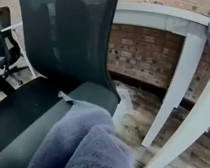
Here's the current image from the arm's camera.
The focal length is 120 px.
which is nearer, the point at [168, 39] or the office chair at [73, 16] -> office chair at [73, 16]
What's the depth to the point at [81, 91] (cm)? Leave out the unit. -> 19.1
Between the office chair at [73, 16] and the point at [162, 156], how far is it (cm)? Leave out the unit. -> 54.5
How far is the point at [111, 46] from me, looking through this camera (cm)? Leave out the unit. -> 120.7
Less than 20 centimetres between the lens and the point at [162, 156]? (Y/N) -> N
